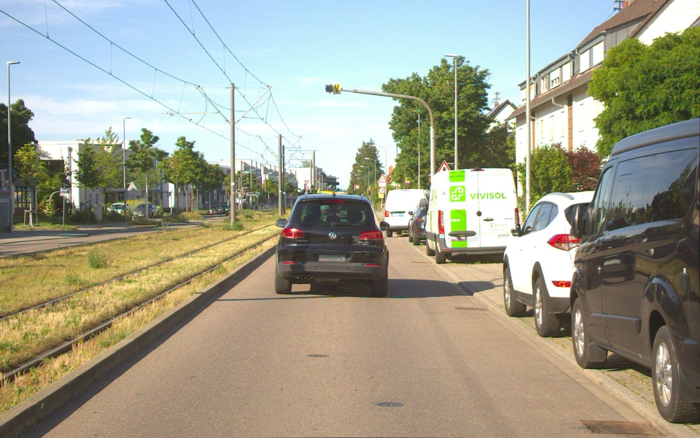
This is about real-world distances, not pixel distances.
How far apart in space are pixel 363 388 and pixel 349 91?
3668cm

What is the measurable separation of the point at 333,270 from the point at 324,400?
949 centimetres

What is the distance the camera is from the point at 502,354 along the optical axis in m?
12.9

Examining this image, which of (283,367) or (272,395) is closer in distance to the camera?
(272,395)

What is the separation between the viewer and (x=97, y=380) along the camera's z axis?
10.1 meters

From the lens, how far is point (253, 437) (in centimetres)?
817

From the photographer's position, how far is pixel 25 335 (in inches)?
542

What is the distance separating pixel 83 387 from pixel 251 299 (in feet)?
30.6

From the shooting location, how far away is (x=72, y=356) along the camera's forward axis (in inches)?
492

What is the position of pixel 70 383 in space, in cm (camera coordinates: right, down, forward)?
(-227, 137, 1025)

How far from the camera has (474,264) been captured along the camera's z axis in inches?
1151

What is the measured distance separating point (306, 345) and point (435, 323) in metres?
3.19

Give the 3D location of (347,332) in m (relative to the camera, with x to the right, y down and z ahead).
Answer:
(0.00, 1.38, 14.77)

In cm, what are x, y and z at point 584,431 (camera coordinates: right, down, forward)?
(164, 150, 866)

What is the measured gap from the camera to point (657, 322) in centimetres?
910

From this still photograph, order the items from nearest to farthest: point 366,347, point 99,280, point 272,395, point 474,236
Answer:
point 272,395, point 366,347, point 99,280, point 474,236

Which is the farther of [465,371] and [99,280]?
[99,280]

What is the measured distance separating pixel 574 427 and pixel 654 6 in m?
59.7

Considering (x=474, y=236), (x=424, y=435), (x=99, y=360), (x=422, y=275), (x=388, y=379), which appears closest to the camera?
(x=424, y=435)

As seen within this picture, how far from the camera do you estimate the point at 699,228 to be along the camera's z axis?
8207mm

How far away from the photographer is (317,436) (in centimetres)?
823

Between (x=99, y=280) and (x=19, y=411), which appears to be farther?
(x=99, y=280)

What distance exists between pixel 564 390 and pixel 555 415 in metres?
1.30
